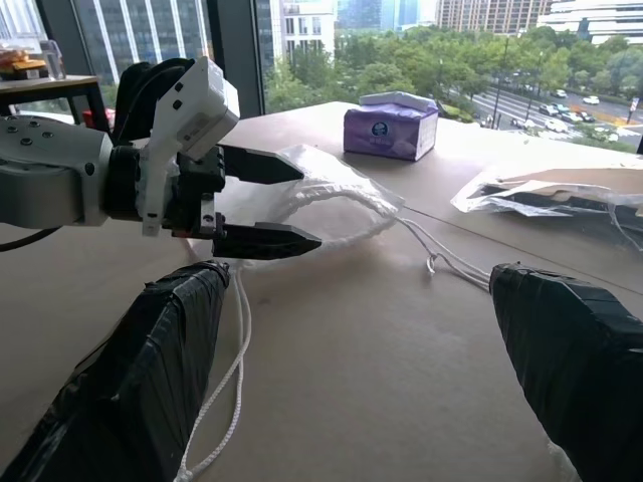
The 3D distance between the point at 167,301 and the point at 591,196 comes to 391 millimeters.
From the camera's viewpoint, the closer of the point at 96,196 and the point at 307,467 is the point at 307,467.
The camera's distance to the point at 330,243 is greater than its distance to the point at 167,301 by 264 millimeters.
Along the camera's viewing axis, the point at 591,196 is 348 millimeters out.
Along the camera's viewing axis, the point at 595,233 is 350 millimeters out.
The point at 409,285 appears at a camera distance of 304 millimeters.
